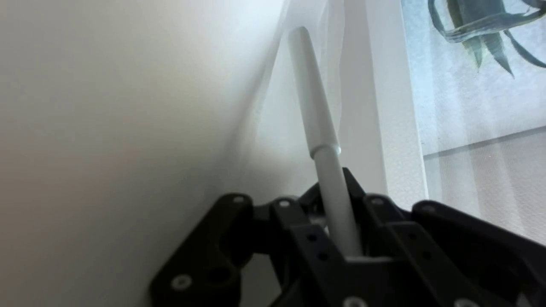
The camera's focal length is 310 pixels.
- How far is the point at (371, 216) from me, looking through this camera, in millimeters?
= 117
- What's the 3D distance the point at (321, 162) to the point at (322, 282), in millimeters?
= 75
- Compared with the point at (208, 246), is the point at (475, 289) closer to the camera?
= Yes.
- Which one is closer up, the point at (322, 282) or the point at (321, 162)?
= point at (322, 282)
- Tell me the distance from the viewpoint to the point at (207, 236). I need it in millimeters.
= 104
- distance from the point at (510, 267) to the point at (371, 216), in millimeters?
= 43
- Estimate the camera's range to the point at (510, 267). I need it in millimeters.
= 96
